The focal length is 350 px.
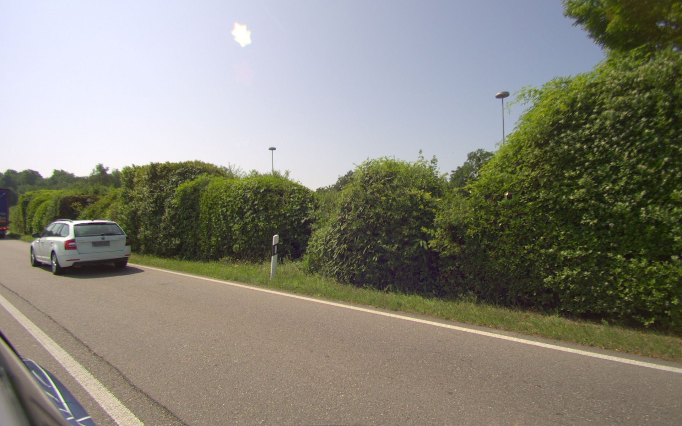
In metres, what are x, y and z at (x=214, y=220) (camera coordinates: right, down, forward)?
(-3.72, 0.26, 10.85)

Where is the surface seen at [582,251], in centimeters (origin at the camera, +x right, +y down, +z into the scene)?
(319, 49, 459)

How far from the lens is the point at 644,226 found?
4187mm

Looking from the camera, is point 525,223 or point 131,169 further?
point 131,169

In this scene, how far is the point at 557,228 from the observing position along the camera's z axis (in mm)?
4838

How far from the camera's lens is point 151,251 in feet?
42.8

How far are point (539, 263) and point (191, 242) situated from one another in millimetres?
10107

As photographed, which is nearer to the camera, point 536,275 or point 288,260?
point 536,275

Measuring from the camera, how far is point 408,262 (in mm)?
6329

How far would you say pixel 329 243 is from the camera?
7.95 meters

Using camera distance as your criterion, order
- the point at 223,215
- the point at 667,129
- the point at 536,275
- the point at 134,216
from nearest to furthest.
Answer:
the point at 667,129, the point at 536,275, the point at 223,215, the point at 134,216

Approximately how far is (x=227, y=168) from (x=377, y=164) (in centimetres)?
719

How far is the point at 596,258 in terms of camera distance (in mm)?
4507

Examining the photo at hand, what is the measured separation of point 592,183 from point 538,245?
1031mm

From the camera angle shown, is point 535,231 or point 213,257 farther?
point 213,257

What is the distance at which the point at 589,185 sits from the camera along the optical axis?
15.0 feet

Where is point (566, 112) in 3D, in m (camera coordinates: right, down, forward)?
(3.13, -1.30, 4.80)

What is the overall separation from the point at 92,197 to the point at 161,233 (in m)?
16.7

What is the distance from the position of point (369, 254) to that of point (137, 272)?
6.85 metres

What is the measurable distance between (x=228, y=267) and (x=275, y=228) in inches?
75.6

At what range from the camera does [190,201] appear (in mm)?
11691

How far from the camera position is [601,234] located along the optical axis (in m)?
4.51

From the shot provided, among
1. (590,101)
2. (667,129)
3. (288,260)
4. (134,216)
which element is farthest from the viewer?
(134,216)
